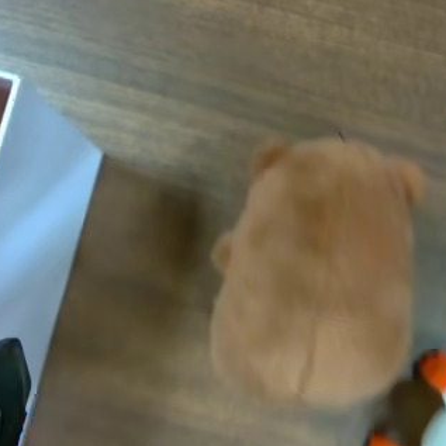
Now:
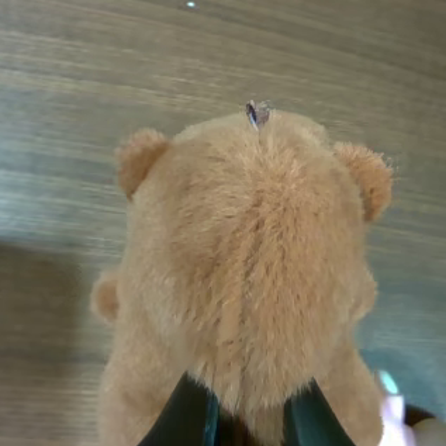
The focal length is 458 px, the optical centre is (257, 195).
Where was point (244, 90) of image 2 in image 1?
[411, 29]
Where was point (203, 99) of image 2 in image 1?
[360, 34]
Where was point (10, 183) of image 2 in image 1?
[139, 103]
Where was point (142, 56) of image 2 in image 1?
out of view
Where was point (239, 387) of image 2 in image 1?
moved
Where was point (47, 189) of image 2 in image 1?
[176, 115]
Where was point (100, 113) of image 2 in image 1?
[242, 37]
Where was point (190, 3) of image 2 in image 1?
out of view
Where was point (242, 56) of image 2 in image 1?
out of view
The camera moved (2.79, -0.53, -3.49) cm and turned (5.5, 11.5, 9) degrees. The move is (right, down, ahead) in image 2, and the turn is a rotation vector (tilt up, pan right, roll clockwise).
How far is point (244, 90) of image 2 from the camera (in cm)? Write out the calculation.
Same point in image 1: (411, 29)
Lens distortion: small
Corrected for the turn = (411, 29) rotated by (-5.5, -11.5, -9) degrees = (289, 69)
Disparity in x = 289 − 244 = 45 px
Pixels from centre = 289 − 257 = 32 px
Depth = (focal length × move right − pixels from centre × move ahead) ÷ disparity = (458 × 2.79 − 32 × (-3.49)) ÷ 45 = (1277.82 − (-111.68)) ÷ 45 = 1389.5 ÷ 45 = 30.9 cm
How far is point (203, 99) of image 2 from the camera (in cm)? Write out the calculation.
Same point in image 1: (360, 34)
Lens distortion: small
Corrected for the turn = (360, 34) rotated by (-5.5, -11.5, -9) degrees = (243, 78)
Disparity in x = 243 − 203 = 40 px
Pixels from centre = 243 − 257 = -14 px
Depth = (focal length × move right − pixels from centre × move ahead) ÷ disparity = (458 × 2.79 − (-14) × (-3.49)) ÷ 40 = (1277.82 − 48.86) ÷ 40 = 1228.96 ÷ 40 = 30.7 cm
